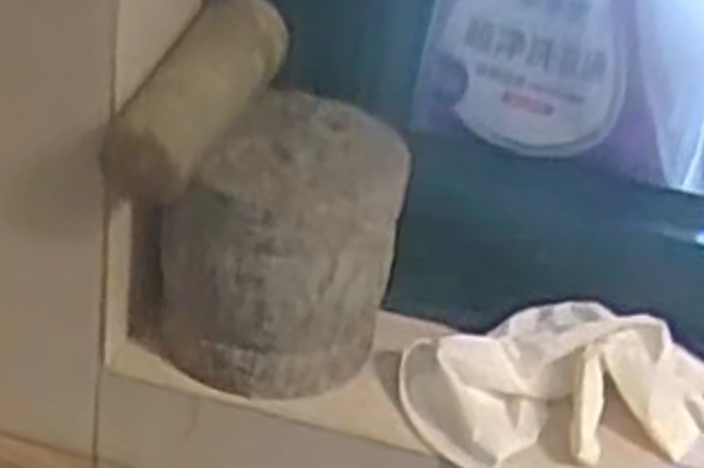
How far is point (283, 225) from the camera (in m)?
0.59
